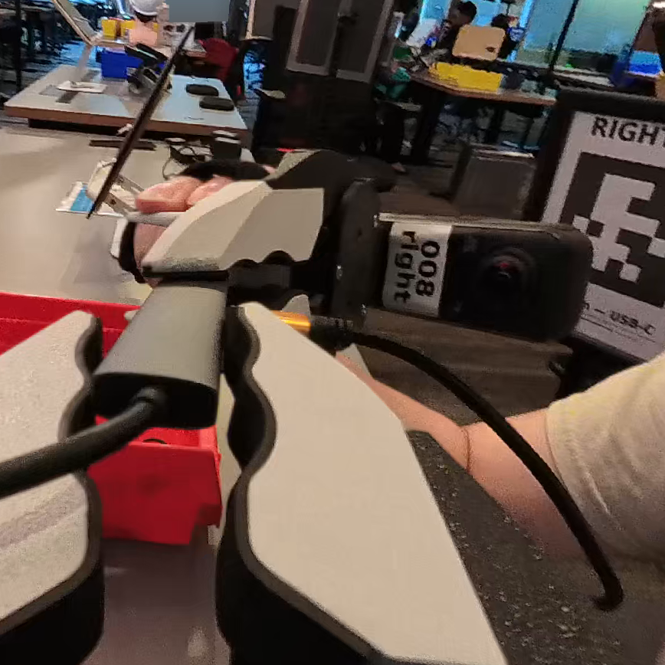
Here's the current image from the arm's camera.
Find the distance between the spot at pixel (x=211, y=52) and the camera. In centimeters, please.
approximately 423.2 centimeters
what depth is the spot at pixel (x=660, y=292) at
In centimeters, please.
approximately 84.4 centimeters
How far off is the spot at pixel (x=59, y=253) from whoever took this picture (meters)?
approximately 0.963 meters
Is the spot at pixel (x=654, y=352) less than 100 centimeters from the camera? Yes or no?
yes
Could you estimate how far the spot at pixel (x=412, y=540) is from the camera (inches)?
approximately 3.2 inches
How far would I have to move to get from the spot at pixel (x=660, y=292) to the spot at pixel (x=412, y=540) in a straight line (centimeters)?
approximately 84.1 centimeters
